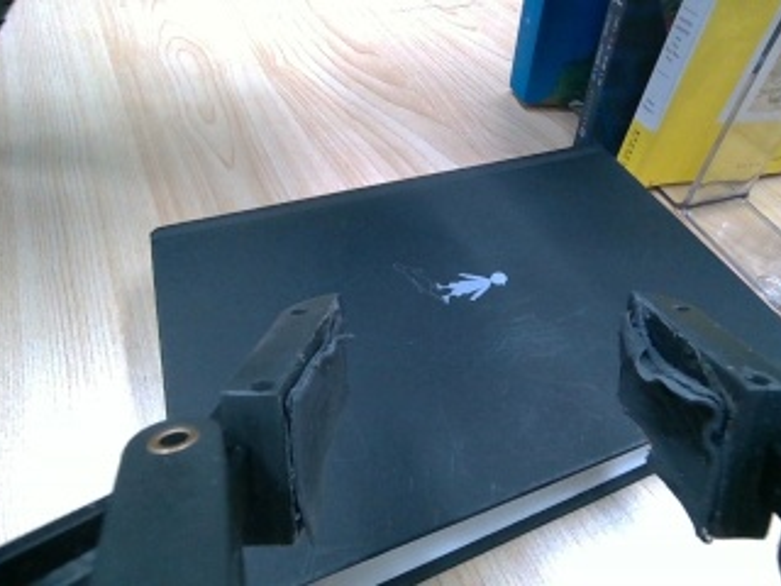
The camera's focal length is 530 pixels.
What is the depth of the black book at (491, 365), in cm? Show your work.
Actual span ≈ 14.7 cm
Edge pixels: (453, 173), (523, 527)
Span in pixels = √((523 - 453)² + (527 - 173)²) = 361 px
Depth = focal length × actual span / span in pixels = 530 × 14.7 / 361 = 21.6 cm
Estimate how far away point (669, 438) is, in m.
0.08
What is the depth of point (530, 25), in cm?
32.7
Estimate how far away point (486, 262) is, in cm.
20.4
